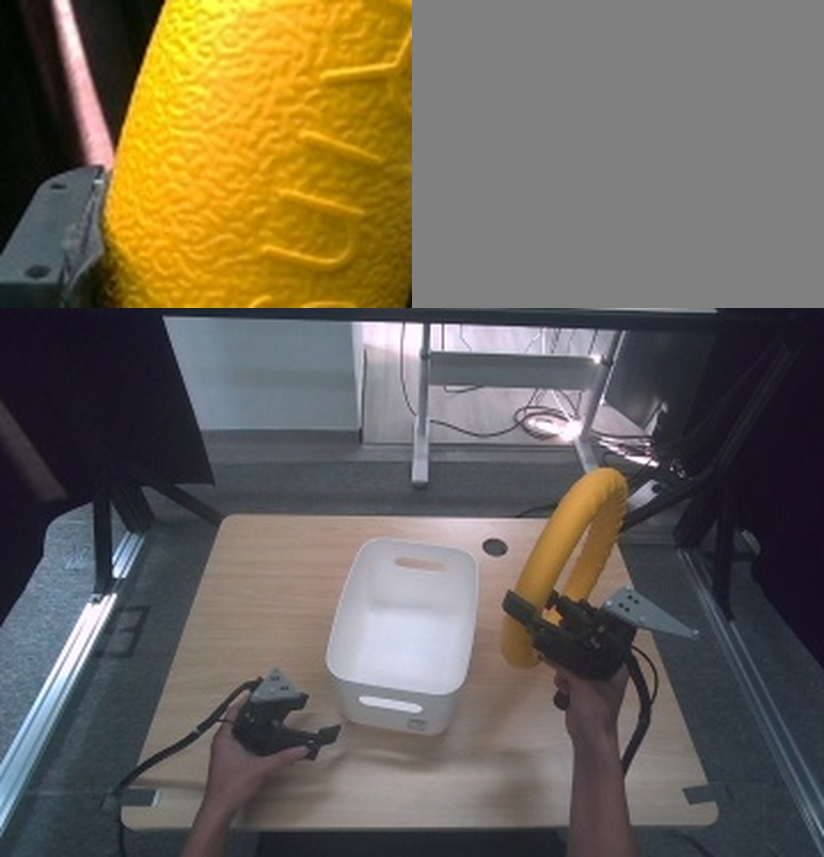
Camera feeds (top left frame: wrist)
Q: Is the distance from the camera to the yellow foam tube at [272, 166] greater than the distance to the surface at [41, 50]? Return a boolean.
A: False
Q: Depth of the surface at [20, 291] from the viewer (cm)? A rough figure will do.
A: 7 cm or so.
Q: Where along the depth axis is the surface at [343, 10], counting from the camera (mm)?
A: The surface at [343, 10] sits about 64 mm away.
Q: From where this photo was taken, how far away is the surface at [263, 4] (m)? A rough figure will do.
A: Close to 0.07 m.
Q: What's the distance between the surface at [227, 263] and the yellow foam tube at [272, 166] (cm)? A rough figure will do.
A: Around 1 cm.
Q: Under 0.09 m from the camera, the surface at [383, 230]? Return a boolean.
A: True
